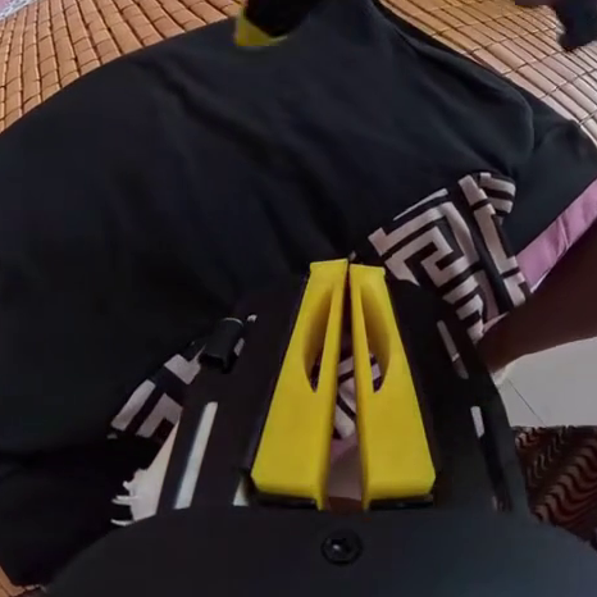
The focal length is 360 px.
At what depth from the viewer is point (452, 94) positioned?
0.21m

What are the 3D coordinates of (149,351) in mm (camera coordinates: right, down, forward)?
(-76, 28, 177)

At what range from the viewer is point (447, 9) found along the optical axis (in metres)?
0.28

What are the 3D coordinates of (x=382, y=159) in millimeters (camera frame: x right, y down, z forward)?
(48, -81, 196)

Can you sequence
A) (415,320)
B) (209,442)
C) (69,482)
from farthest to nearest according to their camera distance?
(69,482) > (415,320) > (209,442)

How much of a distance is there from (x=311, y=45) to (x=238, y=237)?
175mm

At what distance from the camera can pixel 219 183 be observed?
0.20 m

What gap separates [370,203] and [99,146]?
200mm

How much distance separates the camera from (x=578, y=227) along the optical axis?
220mm

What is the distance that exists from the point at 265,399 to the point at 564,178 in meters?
0.25

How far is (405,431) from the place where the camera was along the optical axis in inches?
2.75

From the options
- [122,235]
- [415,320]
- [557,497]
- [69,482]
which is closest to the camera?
[415,320]

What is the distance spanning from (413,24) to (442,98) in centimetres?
12.7

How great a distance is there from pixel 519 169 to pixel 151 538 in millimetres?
252

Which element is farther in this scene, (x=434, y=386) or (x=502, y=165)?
(x=502, y=165)

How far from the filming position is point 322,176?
0.641 feet

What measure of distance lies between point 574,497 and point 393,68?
408mm

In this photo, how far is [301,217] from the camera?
0.628 feet

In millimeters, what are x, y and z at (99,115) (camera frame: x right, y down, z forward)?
(-164, -137, 242)

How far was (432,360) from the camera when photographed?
8.3 cm

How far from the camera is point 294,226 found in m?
0.19

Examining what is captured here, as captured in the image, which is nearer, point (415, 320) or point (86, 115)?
point (415, 320)
